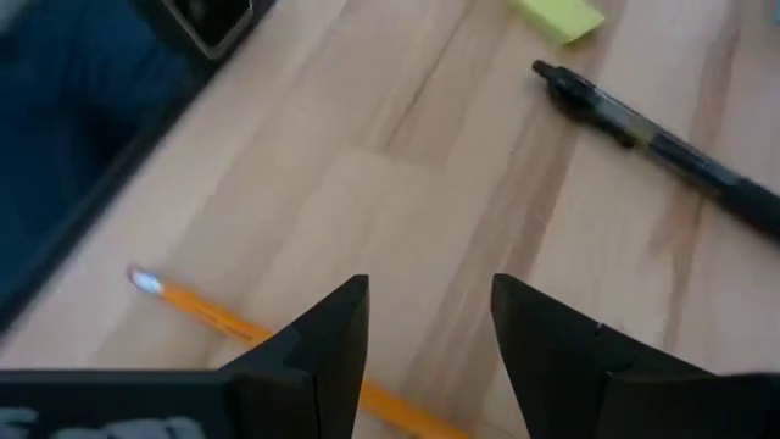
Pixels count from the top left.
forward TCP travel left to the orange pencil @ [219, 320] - 3.2 cm.
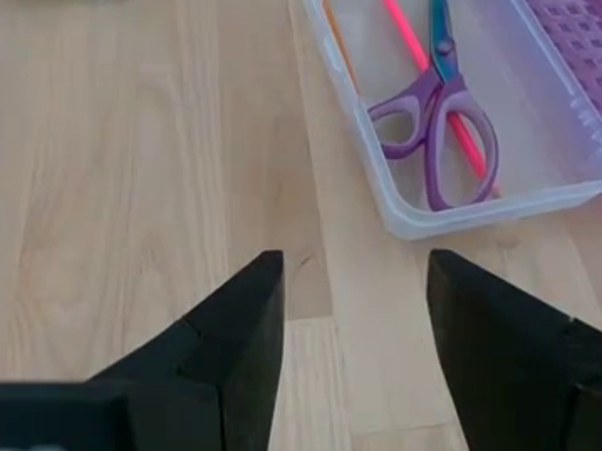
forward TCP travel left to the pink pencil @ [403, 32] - 26.3 cm.
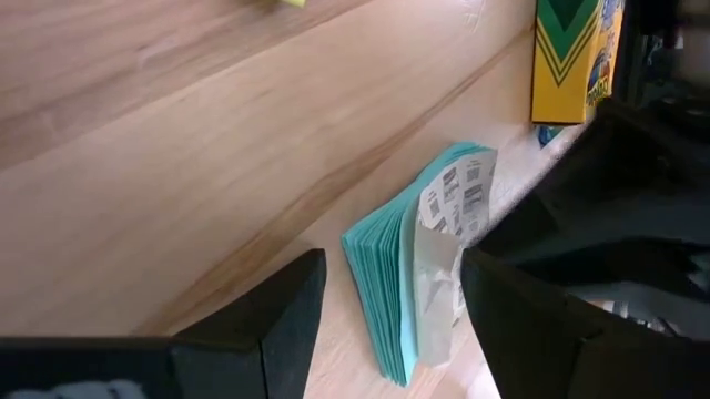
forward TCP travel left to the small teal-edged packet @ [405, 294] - 0.8 cm.
